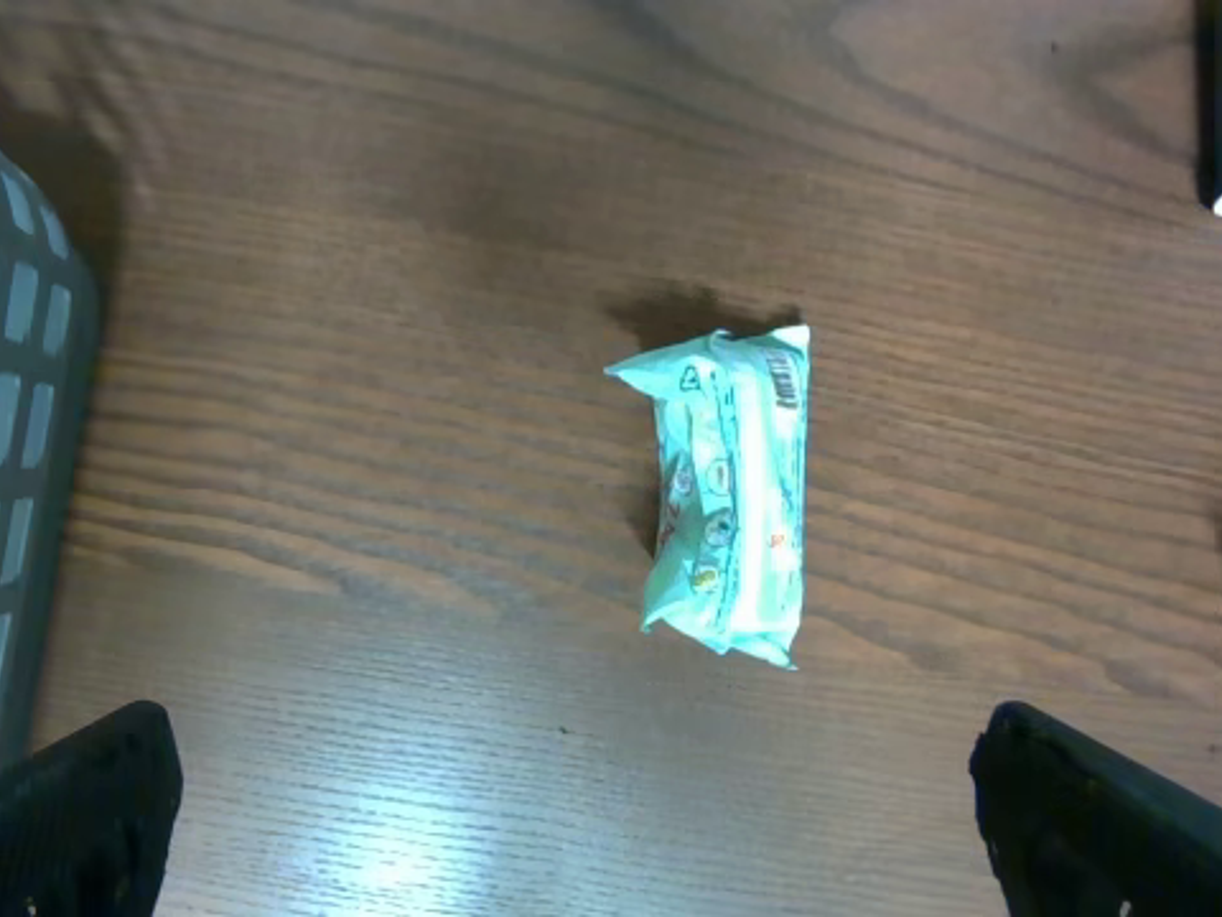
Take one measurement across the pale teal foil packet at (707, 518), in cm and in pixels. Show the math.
True span: about 10.6 cm
Endpoints: (707, 337), (707, 645)
Span in the image = 645 - 337 = 308 px
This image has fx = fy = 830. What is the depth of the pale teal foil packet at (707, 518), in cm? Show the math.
Depth = focal length * true span / span in the image = 830 * 10.6 / 308 = 28.6 cm
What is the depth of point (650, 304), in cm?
32.5
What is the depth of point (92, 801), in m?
0.083
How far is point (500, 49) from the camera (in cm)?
32.8
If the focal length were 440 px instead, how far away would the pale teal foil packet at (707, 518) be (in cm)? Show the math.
Depth = focal length * true span / span in the image = 440 * 10.6 / 308 = 15.1 cm
